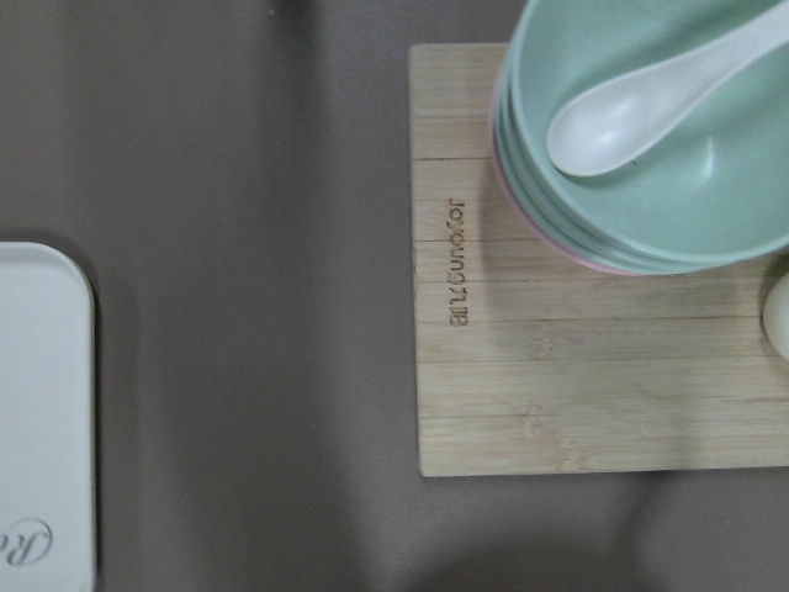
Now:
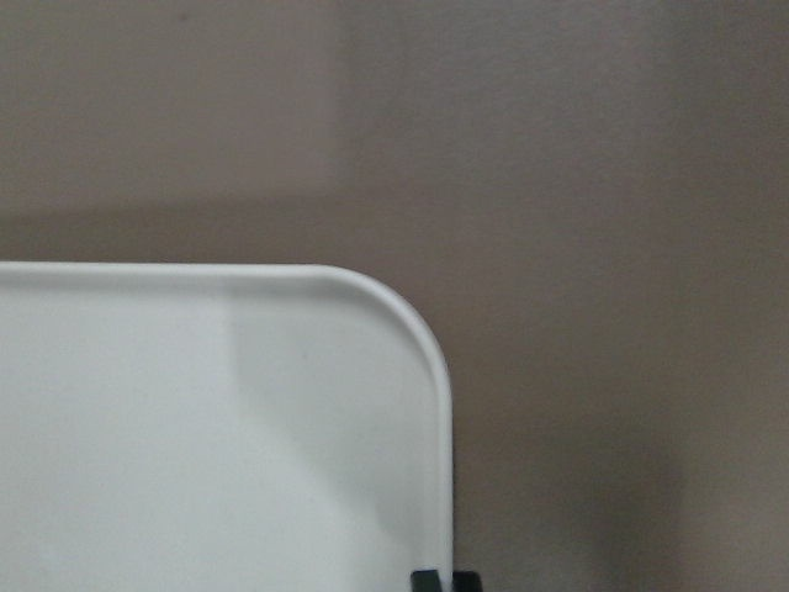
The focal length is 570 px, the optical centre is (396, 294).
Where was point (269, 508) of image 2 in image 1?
out of view
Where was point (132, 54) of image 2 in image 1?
out of view
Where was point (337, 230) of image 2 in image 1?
out of view
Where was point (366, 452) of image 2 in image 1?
out of view
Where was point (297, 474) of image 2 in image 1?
out of view
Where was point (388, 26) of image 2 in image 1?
out of view
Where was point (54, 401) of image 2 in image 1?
out of view
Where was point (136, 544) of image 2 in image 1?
out of view
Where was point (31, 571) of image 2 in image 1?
out of view
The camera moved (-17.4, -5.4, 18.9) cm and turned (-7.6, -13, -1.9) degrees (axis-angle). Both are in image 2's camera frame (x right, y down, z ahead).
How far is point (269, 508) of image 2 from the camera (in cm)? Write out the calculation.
Same point in image 1: out of view, so can't triangulate
Depth ≈ 17.0 cm
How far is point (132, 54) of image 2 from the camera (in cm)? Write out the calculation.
Same point in image 1: out of view, so can't triangulate
Depth ≈ 19.0 cm
